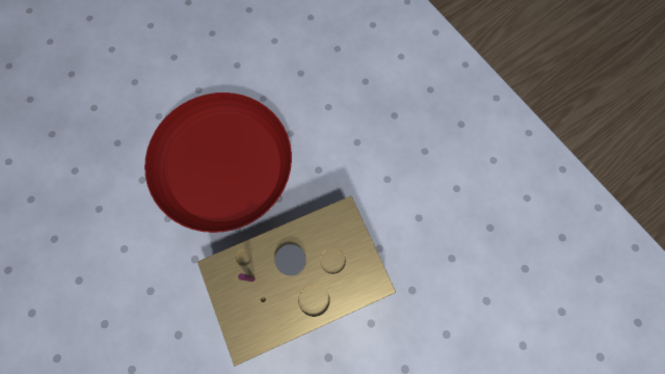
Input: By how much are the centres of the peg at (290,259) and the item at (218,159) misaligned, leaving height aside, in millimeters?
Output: 128
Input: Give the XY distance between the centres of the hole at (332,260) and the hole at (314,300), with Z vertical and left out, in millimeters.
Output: 36
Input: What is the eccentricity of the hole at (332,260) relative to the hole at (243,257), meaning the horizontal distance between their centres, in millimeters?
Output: 77
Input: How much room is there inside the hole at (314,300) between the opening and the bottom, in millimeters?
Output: 8
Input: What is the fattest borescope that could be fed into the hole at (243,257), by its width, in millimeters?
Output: 14
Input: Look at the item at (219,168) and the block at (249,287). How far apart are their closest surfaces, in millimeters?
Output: 19
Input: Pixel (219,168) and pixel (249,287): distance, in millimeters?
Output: 140
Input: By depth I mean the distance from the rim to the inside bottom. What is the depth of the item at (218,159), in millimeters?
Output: 22
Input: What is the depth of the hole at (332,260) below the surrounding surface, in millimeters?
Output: 5
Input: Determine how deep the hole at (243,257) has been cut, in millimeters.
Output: 5
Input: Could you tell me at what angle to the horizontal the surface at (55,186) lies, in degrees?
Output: 0
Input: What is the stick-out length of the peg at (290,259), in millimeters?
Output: 11
